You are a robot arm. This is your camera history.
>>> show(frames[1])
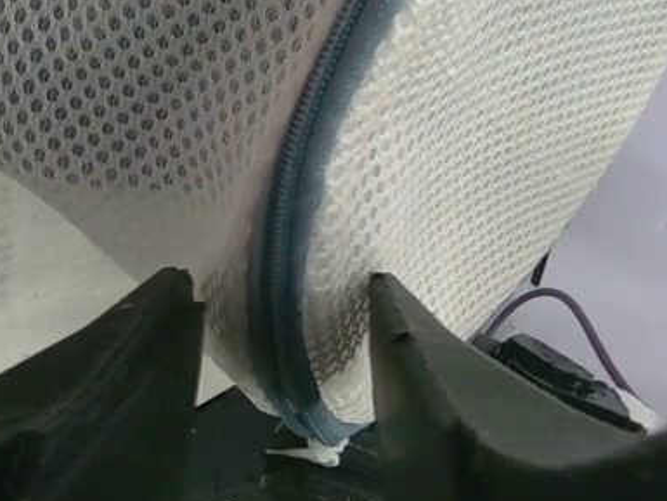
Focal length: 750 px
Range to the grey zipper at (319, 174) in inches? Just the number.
4.6

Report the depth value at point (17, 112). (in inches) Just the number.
6.1

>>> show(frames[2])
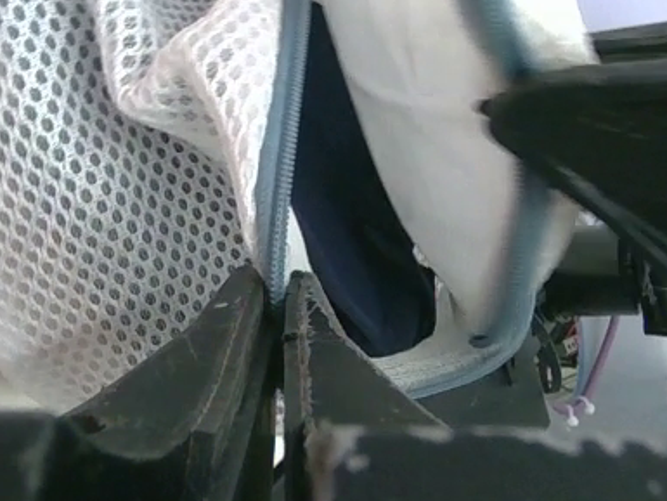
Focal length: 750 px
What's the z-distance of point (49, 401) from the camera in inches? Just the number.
7.3

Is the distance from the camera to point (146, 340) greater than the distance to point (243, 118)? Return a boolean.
true

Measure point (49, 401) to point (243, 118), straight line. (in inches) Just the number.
3.8

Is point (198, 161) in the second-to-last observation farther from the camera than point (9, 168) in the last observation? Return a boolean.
false

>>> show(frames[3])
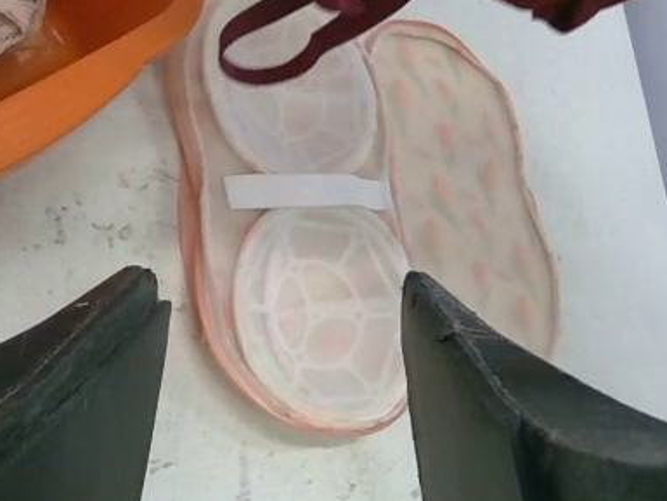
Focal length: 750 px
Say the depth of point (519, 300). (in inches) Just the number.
25.1

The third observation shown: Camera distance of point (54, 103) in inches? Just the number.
12.1

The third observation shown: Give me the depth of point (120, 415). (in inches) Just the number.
4.5

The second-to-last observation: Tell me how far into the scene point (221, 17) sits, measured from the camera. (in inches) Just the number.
5.7

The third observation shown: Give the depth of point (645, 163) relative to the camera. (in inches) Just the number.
32.8

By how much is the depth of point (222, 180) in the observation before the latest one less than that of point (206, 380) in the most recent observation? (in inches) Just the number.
10.8

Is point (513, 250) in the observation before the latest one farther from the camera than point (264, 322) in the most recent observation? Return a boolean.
false

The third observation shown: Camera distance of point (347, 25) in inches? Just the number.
10.6

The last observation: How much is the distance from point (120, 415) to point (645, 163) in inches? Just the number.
32.2

